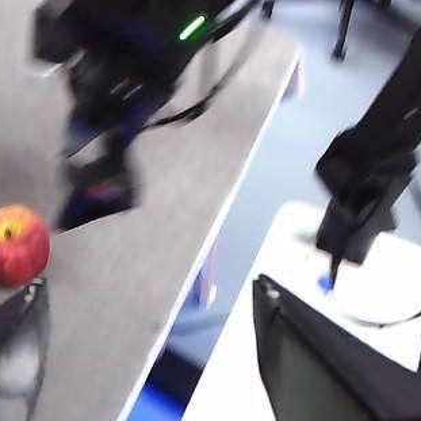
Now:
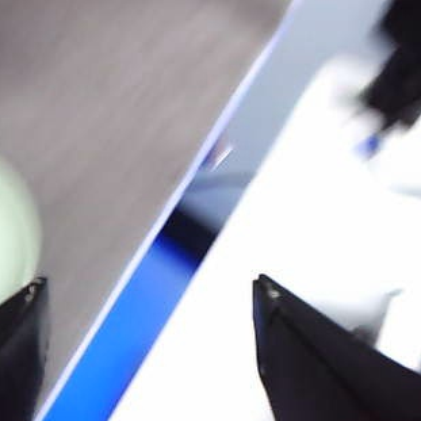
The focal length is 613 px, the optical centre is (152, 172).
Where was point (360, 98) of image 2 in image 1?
[313, 239]
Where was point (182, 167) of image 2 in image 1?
[161, 315]
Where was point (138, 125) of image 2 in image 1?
[120, 280]
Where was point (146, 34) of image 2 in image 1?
hidden
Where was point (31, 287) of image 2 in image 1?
on the gripper
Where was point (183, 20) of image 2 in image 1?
[154, 182]
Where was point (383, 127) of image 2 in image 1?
[338, 262]
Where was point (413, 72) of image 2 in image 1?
[349, 216]
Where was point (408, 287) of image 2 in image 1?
hidden
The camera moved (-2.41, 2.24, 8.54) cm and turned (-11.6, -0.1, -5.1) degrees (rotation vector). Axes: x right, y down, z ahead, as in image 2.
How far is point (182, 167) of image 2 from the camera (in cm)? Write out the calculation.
Match in image 1: (161, 315)
Lens distortion: small
Corrected for the turn = (161, 315) rotated by (11.6, 0.1, 5.1) degrees = (155, 189)
Shift in x = 155 - 182 = -27 px
Pixels from centre = 155 - 152 = 3 px
Depth = (focal length * move right - pixels from centre * move ahead) / shift = (613 * (-2.41) - 3 * 8.54) / (-27) = (-1477.33 - 25.62) / (-27) = -1502.95 / (-27) = 55.7 cm
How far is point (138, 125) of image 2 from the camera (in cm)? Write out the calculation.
Match in image 1: (120, 280)
Lens distortion: small
Corrected for the turn = (120, 280) rotated by (11.6, 0.1, 5.1) degrees = (118, 152)
Shift in y = 152 - 125 = 27 px
Pixels from centre = 152 - 172 = -20 px
Depth = (focal length * move down - pixels from centre * move ahead) / shift = (613 * 2.24 - (-20) * 8.54) / 27 = (1373.12 - (-170.8)) / 27 = 1543.92 / 27 = 57.2 cm
